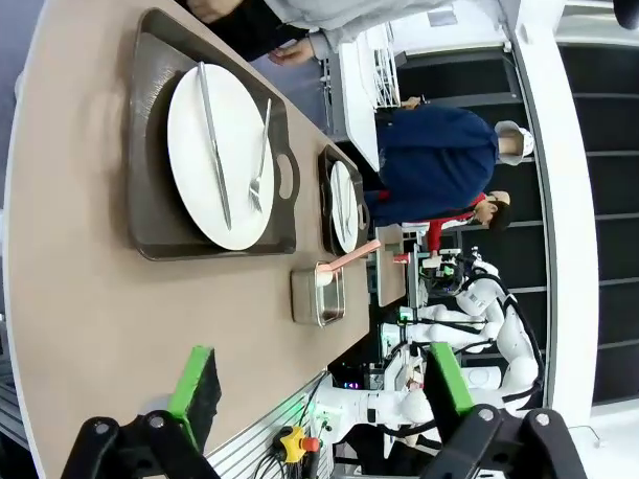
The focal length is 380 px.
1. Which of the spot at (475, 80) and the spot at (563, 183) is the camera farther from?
the spot at (475, 80)
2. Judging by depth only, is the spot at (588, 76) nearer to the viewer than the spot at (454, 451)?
no
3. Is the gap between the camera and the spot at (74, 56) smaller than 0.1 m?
no
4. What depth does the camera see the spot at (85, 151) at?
0.30 m
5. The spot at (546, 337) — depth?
3.63 m
